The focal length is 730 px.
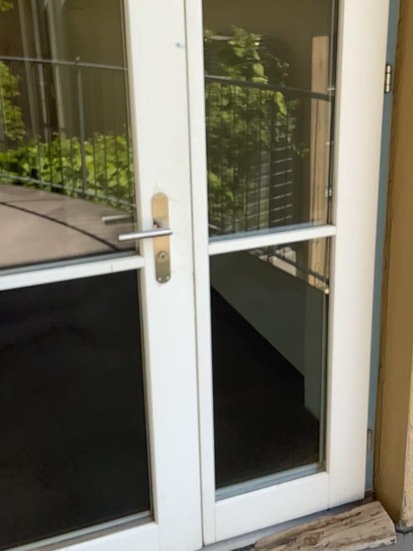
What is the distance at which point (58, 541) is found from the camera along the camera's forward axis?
6.59ft

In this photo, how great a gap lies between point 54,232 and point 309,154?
1301 millimetres

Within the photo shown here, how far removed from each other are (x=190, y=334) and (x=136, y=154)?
0.48 meters

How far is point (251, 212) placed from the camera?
294cm

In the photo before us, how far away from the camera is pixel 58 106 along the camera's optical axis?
15.3 ft

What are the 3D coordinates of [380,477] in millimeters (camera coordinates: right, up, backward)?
(521, -602, -2217)

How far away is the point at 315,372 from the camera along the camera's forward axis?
217 cm

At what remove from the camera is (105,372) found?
3.10 metres

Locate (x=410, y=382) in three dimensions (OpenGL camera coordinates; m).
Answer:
(0.57, -0.30, -2.04)

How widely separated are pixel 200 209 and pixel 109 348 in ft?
5.13

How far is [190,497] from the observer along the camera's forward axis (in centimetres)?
205

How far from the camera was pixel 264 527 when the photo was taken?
2.18 meters

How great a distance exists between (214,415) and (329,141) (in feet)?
4.31

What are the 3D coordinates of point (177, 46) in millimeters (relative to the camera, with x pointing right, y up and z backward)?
(-67, 512, -1602)

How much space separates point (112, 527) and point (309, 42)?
1778mm

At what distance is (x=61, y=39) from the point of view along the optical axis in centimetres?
456

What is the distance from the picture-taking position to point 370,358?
216 centimetres

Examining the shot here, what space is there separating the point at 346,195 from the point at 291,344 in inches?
49.3
